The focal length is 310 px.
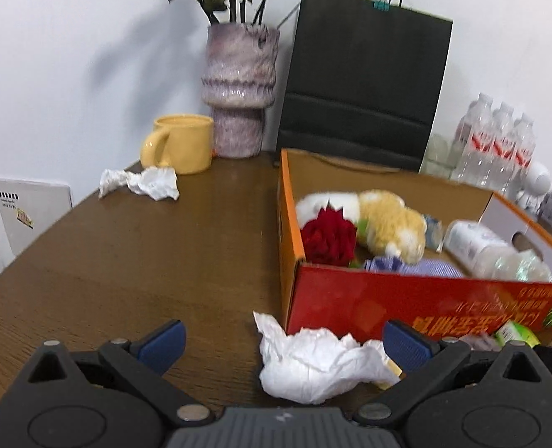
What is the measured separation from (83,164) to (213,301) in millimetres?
705

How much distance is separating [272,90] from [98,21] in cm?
48.8

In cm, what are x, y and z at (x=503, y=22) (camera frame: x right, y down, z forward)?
(49.1, -46.1, 43.3)

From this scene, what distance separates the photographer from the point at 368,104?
0.478m

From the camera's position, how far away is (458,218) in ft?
1.368

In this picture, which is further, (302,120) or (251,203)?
(302,120)

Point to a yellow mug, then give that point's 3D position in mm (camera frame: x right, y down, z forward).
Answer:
[180, 142], at (-141, -122, 436)

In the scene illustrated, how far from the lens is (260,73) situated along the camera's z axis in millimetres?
478

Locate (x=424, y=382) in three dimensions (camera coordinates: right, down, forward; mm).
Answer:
(38, 40, 66)

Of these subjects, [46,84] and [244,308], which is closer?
[244,308]

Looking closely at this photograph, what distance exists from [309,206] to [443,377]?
24.8 cm

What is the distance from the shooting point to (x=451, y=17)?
0.461 meters

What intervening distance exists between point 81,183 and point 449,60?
3.133ft

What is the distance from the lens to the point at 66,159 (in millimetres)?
708

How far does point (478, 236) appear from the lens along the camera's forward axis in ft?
0.997

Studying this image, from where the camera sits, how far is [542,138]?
534 mm

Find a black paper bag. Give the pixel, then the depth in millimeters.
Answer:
[365,79], 462 millimeters

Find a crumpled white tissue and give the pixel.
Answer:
(315, 366)

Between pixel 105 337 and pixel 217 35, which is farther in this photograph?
pixel 217 35

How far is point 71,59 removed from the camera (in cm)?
57.7

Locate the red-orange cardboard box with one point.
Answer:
[369, 300]
